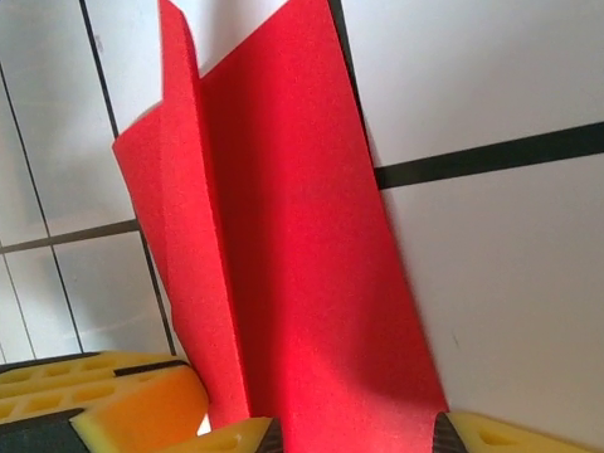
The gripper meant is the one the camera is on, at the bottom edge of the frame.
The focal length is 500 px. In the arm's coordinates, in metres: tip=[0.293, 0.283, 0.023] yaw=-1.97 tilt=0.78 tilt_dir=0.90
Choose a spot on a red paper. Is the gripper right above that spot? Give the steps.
Red paper: pixel (336, 355)
Where the gripper would land: (393, 417)
Offset right in the image ≈ -0.015 m
Offset up in the image ≈ 0.009 m
Image right, in the arm's axes = (cos(yaw), sin(yaw)) = (cos(-1.97), sin(-1.97)) = (-0.389, -0.921)
Image up, in the arm's axes = (-sin(yaw), cos(yaw)) = (0.921, -0.389)
Move = offset right × image right + offset up × image up = -0.015 × (-0.389, -0.921) + 0.009 × (0.921, -0.389) = (0.014, 0.010) m
Target = tip + move = (0.293, 0.283) + (0.014, 0.010) = (0.307, 0.293) m
Distance to move = √(0.014² + 0.010²) = 0.017 m
Lined up (within 0.02 m)? 0.017 < 0.02, so yes
